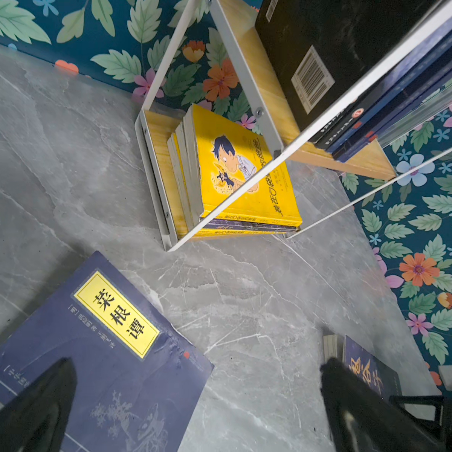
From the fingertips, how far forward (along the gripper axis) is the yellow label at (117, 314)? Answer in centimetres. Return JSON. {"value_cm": 13.4}
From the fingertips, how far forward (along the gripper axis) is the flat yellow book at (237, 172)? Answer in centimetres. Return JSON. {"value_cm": 30.0}
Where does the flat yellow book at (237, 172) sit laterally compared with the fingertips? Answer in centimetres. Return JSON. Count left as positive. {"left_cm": -5.7}
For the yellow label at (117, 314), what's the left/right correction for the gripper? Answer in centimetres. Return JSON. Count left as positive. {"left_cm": 8.2}
